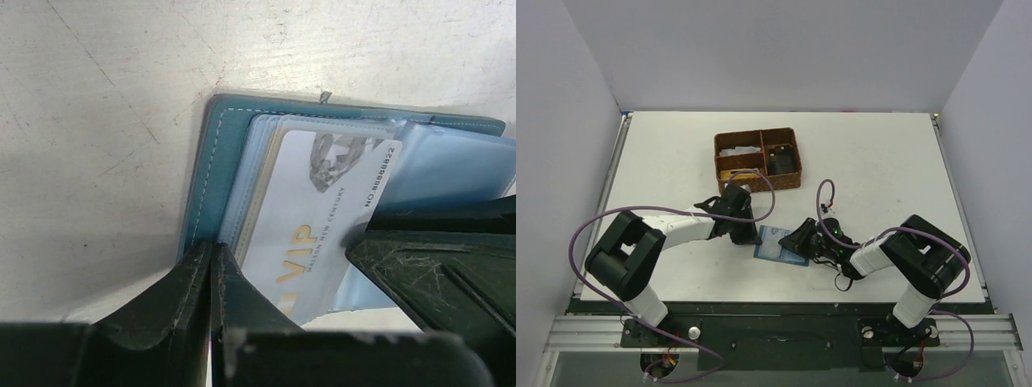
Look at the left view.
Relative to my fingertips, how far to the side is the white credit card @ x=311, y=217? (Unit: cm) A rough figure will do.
Probably 4 cm right.
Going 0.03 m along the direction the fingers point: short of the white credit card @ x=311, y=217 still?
No.
